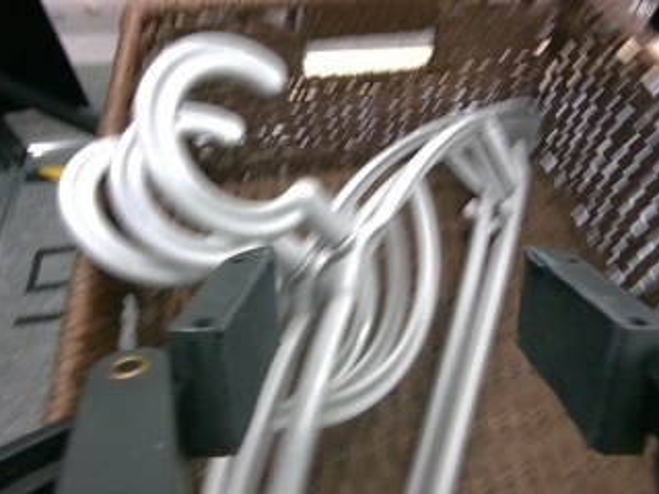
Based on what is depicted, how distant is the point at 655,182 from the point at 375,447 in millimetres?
198

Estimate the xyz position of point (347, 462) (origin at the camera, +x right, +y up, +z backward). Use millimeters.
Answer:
(9, -104, -216)

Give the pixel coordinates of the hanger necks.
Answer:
(340, 248)

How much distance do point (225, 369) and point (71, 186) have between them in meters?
0.122

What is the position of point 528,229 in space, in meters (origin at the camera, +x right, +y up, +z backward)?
(0.136, 0.012, -0.294)

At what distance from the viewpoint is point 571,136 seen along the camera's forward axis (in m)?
0.283

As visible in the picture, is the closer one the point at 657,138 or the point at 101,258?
the point at 101,258

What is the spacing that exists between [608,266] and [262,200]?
22.5 centimetres

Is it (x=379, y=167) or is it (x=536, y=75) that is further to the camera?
(x=536, y=75)

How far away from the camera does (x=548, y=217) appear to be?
0.985 ft

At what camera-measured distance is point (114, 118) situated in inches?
7.70

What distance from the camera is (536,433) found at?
0.719ft

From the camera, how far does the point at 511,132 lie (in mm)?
300

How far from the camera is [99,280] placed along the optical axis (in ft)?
0.507

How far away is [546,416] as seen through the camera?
223 millimetres

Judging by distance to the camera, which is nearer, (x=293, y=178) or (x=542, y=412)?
(x=542, y=412)

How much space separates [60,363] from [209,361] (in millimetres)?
79

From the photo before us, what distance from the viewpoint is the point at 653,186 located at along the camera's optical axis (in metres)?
0.221
